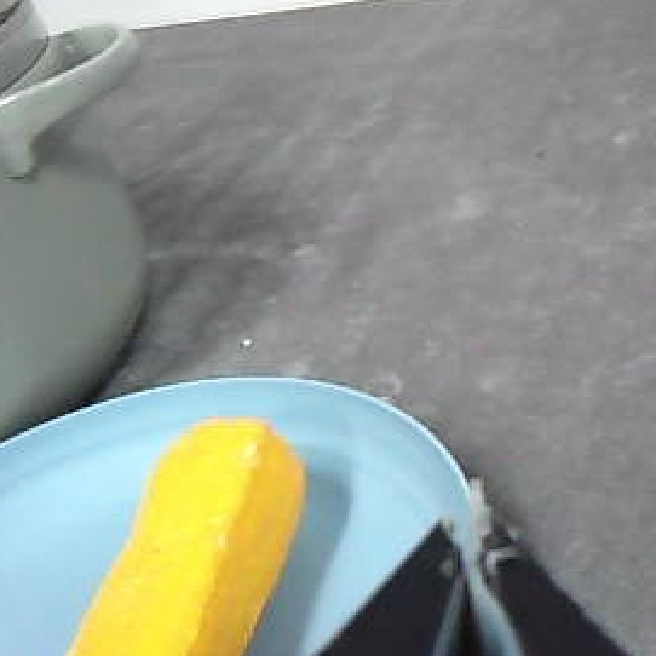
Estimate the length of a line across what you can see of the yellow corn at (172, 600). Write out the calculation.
Physical size ≈ 3.9 cm
Opposite edges: (109, 569), (250, 638)
Apparent size = sqrt((250 - 109)^2 + (638 - 569)^2) = 157 px
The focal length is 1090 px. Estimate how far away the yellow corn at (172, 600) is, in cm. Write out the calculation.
Depth = focal length * physical size / apparent size = 1090 * 3.9 / 157 = 27.1 cm
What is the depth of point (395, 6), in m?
0.773
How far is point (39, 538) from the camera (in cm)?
33.6
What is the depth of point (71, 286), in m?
0.374
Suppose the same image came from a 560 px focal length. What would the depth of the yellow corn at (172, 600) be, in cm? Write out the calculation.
Depth = focal length * physical size / apparent size = 560 * 3.9 / 157 = 13.9 cm
